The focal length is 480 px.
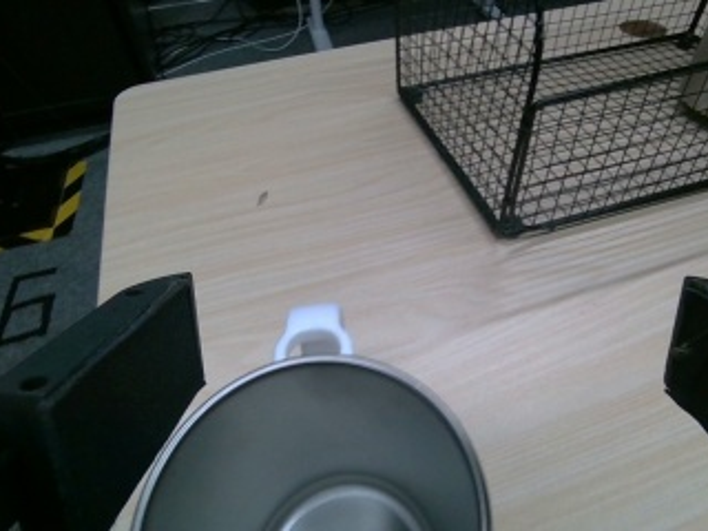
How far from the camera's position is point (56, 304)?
3.758 ft

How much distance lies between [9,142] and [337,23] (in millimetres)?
1291

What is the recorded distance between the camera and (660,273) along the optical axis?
0.275 metres

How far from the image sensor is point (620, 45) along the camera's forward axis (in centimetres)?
46.2

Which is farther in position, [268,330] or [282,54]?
[282,54]

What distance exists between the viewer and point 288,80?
0.471m

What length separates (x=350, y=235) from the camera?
1.051 feet

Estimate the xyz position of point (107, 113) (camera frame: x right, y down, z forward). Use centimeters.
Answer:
(-78.0, -48.1, 158.0)

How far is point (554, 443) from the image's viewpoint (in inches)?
8.50

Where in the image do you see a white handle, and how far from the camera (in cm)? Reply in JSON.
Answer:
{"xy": [313, 330], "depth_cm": 16.6}

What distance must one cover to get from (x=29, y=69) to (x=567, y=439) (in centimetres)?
172.9

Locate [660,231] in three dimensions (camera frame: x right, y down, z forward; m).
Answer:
(0.200, -0.022, 0.298)

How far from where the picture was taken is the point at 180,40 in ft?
6.692

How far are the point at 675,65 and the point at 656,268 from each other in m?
0.284

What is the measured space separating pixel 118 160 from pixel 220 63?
5.484 feet

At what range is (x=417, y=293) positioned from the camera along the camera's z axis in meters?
0.282

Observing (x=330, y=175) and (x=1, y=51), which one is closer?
(x=330, y=175)

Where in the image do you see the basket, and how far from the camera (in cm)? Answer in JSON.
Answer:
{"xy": [518, 144], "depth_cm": 24.7}

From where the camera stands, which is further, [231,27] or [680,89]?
[231,27]

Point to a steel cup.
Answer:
(313,454)
